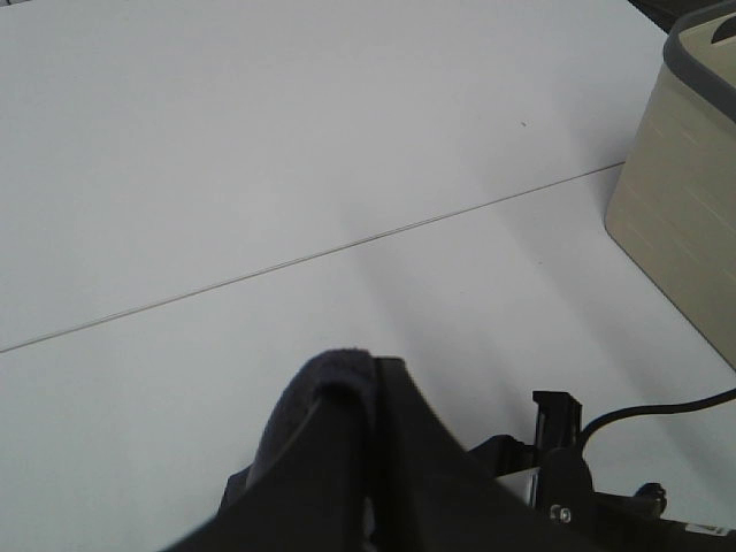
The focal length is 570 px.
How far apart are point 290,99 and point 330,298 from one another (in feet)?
0.974

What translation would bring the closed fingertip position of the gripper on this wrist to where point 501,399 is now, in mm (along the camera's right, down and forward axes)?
(113, 91, 350)

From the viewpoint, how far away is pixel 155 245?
0.577 metres

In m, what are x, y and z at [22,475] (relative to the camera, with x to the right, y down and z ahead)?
(-0.267, 0.175, 0.445)

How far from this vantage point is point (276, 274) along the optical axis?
1.811ft

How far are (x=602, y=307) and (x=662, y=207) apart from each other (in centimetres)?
10.2

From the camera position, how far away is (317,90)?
2.350 ft

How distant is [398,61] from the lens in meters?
0.747

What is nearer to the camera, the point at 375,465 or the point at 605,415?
the point at 375,465

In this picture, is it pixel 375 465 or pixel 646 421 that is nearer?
pixel 375 465

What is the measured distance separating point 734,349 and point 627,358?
0.268ft

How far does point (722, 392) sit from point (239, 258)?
44.3cm

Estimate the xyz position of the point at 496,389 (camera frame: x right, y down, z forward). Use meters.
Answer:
(0.109, 0.116, 0.477)

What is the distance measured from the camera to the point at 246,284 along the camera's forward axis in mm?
546

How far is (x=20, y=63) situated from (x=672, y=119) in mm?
779

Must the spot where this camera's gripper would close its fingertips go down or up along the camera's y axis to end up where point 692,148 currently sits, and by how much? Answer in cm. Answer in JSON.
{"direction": "up", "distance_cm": 10.9}

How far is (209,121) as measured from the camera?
0.686 m

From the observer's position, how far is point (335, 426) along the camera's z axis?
89 millimetres

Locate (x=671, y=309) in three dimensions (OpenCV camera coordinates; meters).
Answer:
(0.276, 0.053, 0.518)

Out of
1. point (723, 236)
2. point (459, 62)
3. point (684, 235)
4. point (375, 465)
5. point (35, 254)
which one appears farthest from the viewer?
point (459, 62)

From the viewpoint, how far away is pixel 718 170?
420mm

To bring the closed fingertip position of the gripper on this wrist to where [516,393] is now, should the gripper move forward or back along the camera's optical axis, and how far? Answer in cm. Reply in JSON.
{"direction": "forward", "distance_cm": 35.3}

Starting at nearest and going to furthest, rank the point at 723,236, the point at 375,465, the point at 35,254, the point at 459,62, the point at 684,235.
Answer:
the point at 375,465 < the point at 723,236 < the point at 684,235 < the point at 35,254 < the point at 459,62

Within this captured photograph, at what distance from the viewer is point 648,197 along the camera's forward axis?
1.632 feet

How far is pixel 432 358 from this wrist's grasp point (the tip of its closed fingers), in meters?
0.383

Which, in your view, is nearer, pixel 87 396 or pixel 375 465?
pixel 375 465

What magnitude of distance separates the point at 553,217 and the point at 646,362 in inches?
6.61
